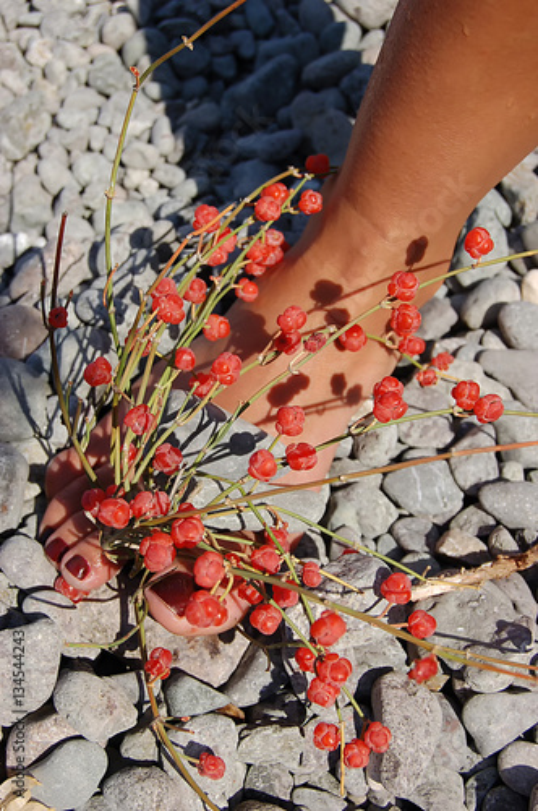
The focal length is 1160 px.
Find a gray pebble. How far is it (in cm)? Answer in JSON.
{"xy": [405, 732], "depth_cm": 46.4}
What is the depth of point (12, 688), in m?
0.45
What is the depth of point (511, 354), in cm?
58.4
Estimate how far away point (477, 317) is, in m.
0.60
